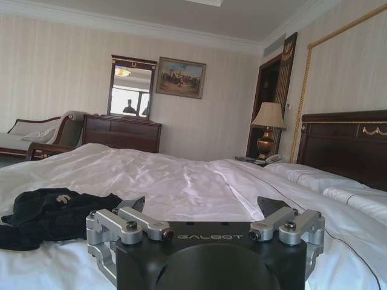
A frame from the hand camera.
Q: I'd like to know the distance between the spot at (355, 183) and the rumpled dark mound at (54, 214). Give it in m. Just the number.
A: 1.77
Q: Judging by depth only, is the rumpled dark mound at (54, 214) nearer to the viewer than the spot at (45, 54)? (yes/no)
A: yes
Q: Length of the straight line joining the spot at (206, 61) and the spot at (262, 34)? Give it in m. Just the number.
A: 0.97
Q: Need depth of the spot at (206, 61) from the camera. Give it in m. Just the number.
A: 4.02
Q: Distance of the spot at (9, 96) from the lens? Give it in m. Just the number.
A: 3.74
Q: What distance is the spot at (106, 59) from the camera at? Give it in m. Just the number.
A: 3.84
